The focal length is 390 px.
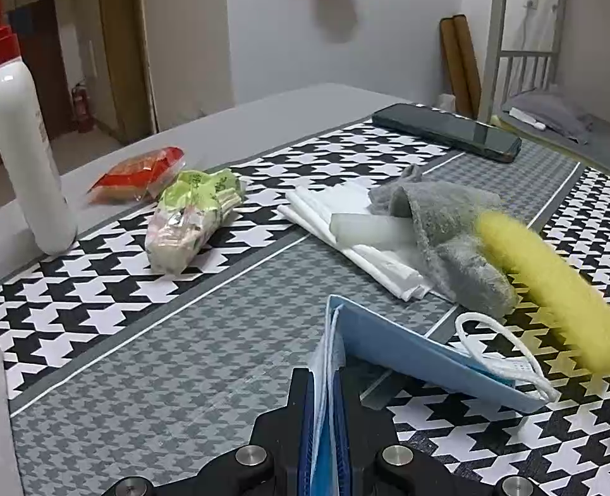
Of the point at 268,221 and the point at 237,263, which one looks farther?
the point at 268,221

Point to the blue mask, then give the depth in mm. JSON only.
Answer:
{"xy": [420, 351], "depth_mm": 134}

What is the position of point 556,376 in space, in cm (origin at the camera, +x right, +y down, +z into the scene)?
(12.4, 6.1, 15.5)

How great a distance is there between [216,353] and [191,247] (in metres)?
0.069

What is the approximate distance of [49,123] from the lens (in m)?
2.917

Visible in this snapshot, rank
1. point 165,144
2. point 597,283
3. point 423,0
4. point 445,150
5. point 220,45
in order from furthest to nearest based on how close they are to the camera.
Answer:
point 423,0
point 220,45
point 165,144
point 445,150
point 597,283

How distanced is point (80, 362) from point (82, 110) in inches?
141.56

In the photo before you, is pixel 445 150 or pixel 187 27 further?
pixel 187 27

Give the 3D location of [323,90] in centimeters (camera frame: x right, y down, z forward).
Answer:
(2.6, -24.3, 56.4)

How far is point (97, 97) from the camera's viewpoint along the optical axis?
2.697 metres

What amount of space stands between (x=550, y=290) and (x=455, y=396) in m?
0.069

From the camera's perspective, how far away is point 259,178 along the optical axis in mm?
323

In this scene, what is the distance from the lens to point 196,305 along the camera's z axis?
0.206 m

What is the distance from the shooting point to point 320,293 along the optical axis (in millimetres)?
211

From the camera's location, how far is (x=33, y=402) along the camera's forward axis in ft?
0.500

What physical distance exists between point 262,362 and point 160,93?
1926 millimetres

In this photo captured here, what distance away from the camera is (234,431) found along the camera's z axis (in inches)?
5.76

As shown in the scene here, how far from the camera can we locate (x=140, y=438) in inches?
5.58
